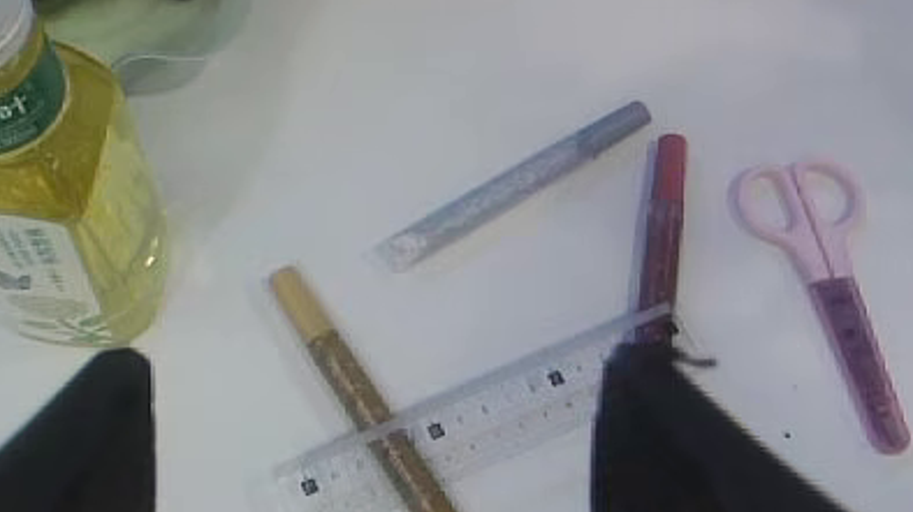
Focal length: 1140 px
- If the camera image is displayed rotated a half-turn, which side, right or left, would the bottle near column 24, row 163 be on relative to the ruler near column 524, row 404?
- Right.
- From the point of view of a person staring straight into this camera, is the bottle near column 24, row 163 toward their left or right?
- Right.
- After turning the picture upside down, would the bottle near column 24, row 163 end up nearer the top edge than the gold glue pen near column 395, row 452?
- No.
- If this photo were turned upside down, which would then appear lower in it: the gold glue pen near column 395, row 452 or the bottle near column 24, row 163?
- The bottle.
